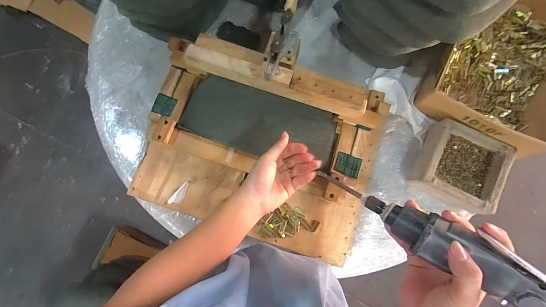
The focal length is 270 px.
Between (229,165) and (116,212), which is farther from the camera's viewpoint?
(116,212)

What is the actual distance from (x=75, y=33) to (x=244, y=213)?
1671 millimetres

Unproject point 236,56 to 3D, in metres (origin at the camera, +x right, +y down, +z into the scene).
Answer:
(-0.089, -0.234, 0.661)

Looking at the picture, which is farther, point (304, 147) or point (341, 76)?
point (341, 76)

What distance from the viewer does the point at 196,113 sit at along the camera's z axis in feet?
2.125

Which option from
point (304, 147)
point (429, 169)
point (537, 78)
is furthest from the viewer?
point (537, 78)

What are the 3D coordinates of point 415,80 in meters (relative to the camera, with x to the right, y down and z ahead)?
(0.370, -0.190, 0.715)

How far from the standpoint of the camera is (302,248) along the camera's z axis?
0.640 m

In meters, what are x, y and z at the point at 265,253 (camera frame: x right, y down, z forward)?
(-0.012, 0.165, 0.453)

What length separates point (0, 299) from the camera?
1.450 meters

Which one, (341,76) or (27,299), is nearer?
(341,76)

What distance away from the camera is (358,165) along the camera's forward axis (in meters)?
0.626

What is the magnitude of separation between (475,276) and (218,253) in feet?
1.028

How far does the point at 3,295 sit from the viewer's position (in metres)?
1.452

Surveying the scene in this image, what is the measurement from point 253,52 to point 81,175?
1385 millimetres

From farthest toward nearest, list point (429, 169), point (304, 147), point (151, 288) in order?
point (429, 169)
point (304, 147)
point (151, 288)

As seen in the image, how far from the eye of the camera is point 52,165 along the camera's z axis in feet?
4.922

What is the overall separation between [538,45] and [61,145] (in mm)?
2055

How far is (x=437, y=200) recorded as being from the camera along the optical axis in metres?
0.668

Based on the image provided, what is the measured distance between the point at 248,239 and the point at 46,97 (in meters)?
1.603

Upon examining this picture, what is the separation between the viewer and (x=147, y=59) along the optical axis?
2.407ft

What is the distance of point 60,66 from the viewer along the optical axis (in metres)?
1.580

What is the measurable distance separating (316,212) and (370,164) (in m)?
0.180
